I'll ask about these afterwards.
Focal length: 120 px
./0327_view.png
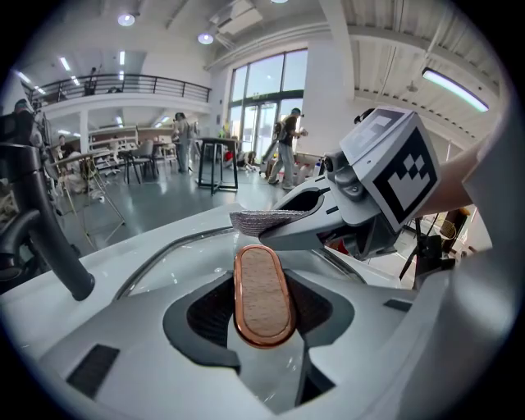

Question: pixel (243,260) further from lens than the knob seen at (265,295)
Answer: yes

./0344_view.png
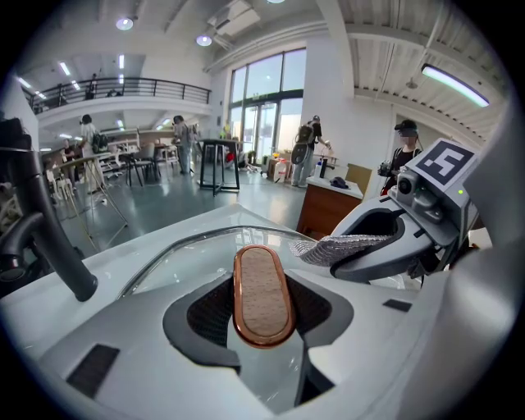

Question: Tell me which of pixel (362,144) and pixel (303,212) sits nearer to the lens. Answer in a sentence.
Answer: Between pixel (362,144) and pixel (303,212), the one more in the foreground is pixel (303,212).

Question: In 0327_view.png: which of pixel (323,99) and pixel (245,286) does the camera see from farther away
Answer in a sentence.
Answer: Measured from the camera, the farther of pixel (323,99) and pixel (245,286) is pixel (323,99).

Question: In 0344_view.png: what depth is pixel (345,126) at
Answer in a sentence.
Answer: In camera coordinates, pixel (345,126) has a depth of 2.31 meters.

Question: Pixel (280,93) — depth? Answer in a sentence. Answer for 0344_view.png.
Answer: Pixel (280,93) has a depth from the camera of 3.03 meters.

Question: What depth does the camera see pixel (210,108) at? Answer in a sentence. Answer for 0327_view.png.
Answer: The estimated depth of pixel (210,108) from the camera is 4.35 meters.

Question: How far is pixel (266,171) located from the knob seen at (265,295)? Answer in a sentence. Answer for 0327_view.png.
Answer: A string stretched from pixel (266,171) to the knob seen at (265,295) would measure 3.28 meters.

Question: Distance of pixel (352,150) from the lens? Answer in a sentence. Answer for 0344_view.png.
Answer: As far as I can tell, pixel (352,150) is 2.41 meters from the camera.

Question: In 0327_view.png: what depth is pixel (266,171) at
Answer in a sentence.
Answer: Seen from the camera, pixel (266,171) lies at a depth of 3.19 meters.

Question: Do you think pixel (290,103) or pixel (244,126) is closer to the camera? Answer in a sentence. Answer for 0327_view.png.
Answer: Looking at pixel (290,103) and pixel (244,126), what sits nearer the lens is pixel (290,103).

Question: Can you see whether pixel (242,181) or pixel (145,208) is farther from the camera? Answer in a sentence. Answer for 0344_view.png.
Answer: Comparing pixel (145,208) and pixel (242,181), the more distant object is pixel (242,181).

